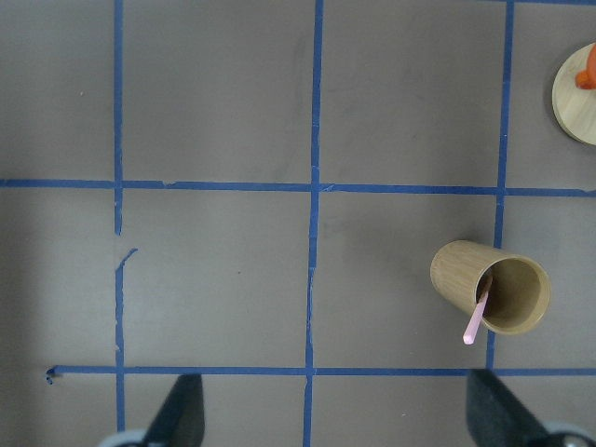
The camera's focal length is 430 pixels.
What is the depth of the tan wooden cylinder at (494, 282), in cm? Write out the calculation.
Real span ≈ 13.8 cm
Endpoints: (442, 247), (542, 315)
Apparent span = √((542 − 442)² + (315 − 247)²) = 121 px
Depth = focal length × real span ÷ apparent span = 430 × 13.8 ÷ 121 = 49.0 cm
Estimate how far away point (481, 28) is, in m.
0.527
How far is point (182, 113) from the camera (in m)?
0.528
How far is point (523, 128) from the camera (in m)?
0.539
